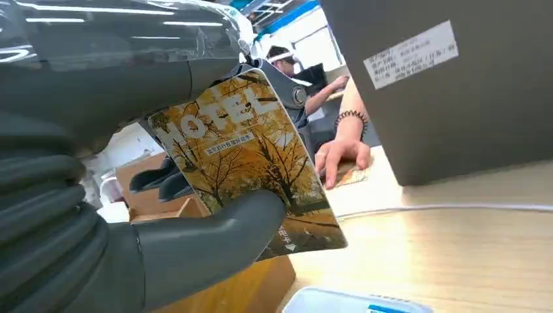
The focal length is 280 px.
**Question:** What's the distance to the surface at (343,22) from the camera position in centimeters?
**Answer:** 22.8

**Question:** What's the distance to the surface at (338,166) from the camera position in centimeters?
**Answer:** 49.7

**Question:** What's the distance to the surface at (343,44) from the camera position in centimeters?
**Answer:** 23.7

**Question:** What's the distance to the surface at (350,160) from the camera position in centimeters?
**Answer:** 49.0

